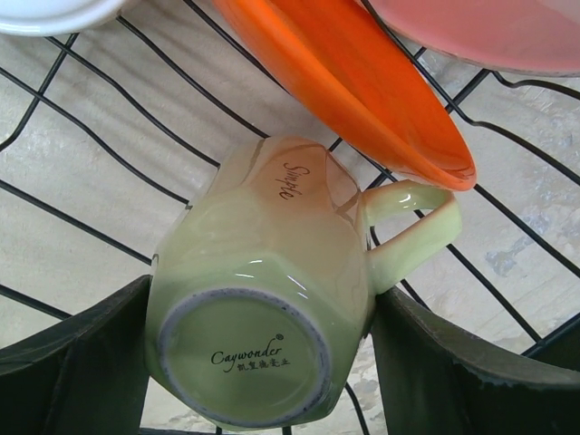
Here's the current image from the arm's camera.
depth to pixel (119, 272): 10 inches
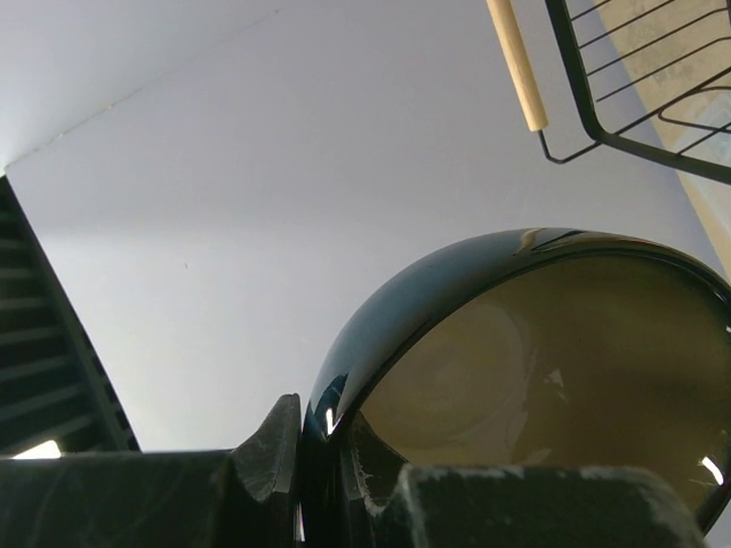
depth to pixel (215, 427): 31 inches
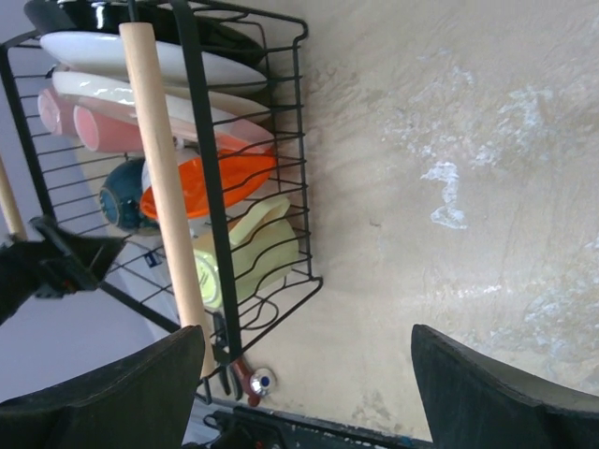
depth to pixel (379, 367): 18 inches
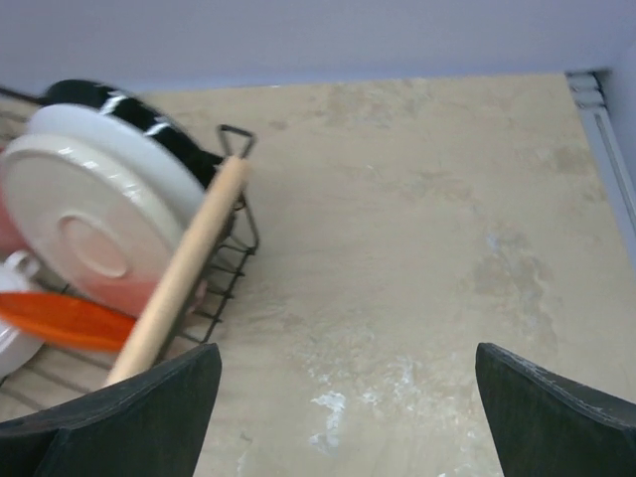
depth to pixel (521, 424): 4 inches
